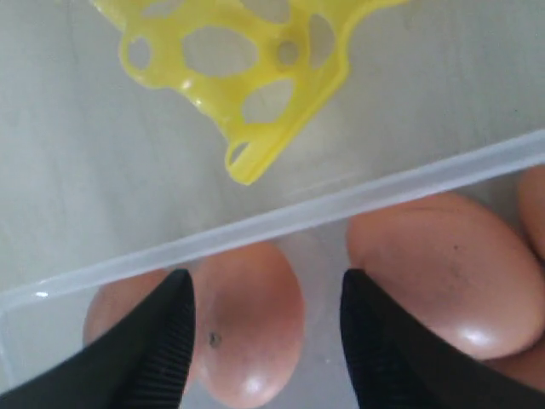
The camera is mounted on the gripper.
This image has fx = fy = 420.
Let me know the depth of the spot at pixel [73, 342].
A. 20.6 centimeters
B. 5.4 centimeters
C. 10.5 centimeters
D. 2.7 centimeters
A
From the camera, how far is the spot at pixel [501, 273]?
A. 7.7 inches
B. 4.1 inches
B
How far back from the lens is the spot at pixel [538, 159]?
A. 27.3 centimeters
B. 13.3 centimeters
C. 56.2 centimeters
B
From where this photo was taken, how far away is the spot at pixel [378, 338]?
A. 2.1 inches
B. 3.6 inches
B
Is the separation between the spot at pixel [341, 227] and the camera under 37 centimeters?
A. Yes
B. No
A
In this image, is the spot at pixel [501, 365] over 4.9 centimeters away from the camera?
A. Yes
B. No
A
